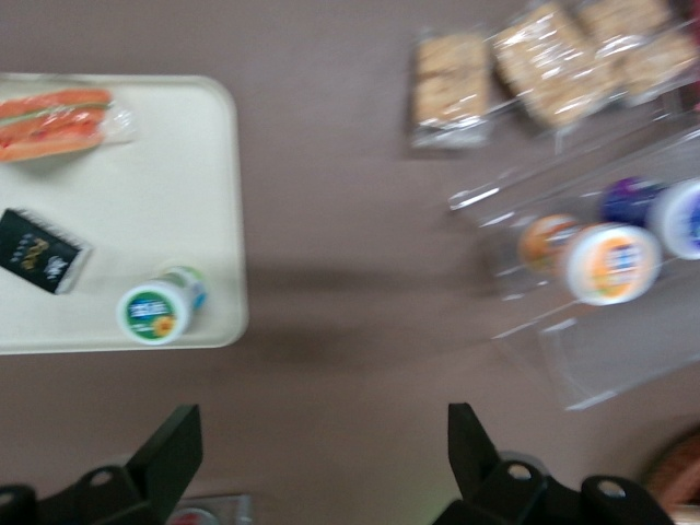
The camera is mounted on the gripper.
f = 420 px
The photo places the spot at pixel (x=120, y=202) at a depth of 16.3 inches.
The z-distance from the camera to the spot at pixel (x=143, y=47) is 15.3 inches.
The distance from the camera to the spot at pixel (x=221, y=69) comes out to 15.6 inches.
Measured from the camera, the spot at pixel (x=401, y=423) is 19.4 inches away.
The distance from the camera to the spot at pixel (x=557, y=378) is 19.5 inches.
